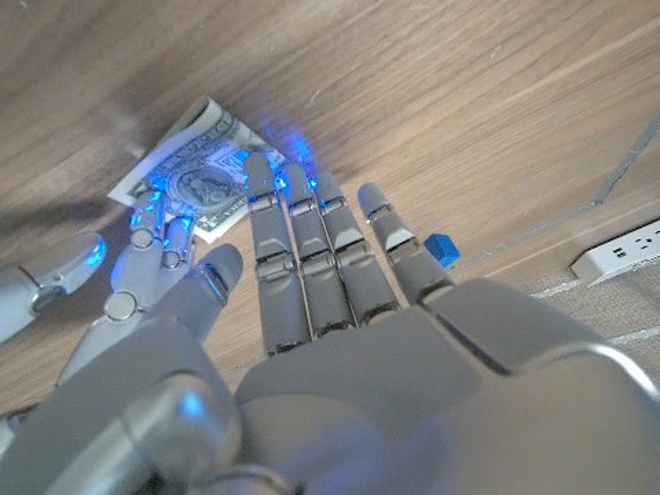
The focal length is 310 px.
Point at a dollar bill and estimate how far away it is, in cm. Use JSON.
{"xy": [193, 165], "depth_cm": 15.5}
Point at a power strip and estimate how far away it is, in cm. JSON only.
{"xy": [623, 253], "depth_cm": 49.6}
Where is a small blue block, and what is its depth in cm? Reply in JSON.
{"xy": [440, 246], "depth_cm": 29.6}
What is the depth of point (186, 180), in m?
0.162
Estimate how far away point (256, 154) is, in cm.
14.8
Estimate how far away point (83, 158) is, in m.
0.139
